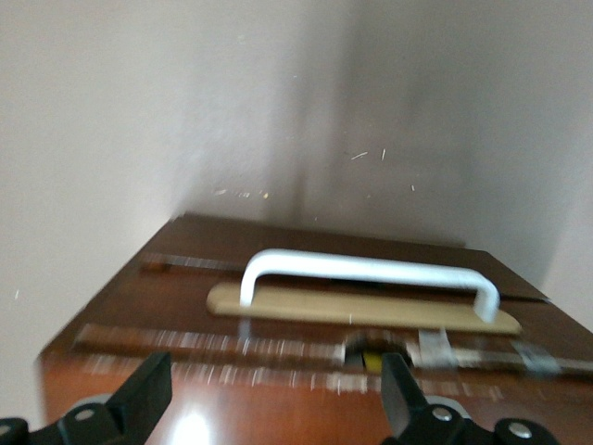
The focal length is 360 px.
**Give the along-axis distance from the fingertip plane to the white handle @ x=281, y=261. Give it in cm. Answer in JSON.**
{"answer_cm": 5.1}

